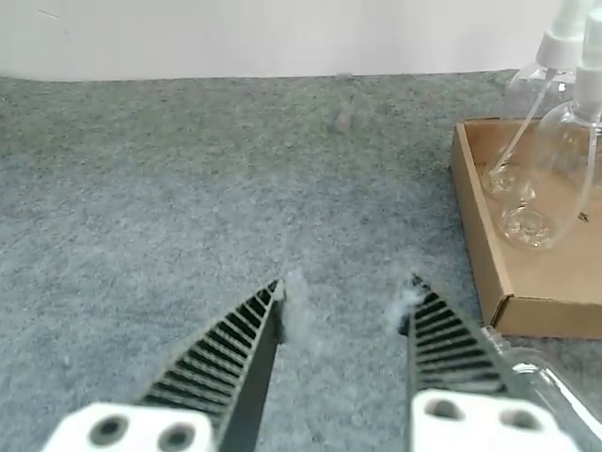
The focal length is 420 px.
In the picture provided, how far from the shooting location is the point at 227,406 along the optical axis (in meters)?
0.086

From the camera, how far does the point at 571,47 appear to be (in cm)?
22.8

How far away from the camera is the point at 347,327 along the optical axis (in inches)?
10.08

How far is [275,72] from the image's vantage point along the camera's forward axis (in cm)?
45.1

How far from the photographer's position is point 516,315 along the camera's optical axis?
22.8 centimetres

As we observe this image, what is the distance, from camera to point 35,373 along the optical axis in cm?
25.3

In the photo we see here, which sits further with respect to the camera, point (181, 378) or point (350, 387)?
point (350, 387)

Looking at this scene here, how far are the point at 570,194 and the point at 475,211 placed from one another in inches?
3.94

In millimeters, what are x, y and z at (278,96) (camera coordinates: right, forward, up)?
(-21, 425, 128)

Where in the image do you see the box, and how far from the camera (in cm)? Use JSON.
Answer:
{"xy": [481, 217], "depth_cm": 25.1}

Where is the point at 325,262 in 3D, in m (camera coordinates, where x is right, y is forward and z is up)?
(0.018, 0.289, -0.025)

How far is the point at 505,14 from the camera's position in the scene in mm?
385

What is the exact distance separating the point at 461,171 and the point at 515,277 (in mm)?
79

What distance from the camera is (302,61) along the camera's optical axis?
0.439m

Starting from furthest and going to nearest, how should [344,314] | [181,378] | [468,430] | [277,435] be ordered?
[344,314] → [277,435] → [181,378] → [468,430]

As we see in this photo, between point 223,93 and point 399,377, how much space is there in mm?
326

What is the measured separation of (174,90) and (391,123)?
0.756 feet

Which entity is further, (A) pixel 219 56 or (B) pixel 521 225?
(A) pixel 219 56
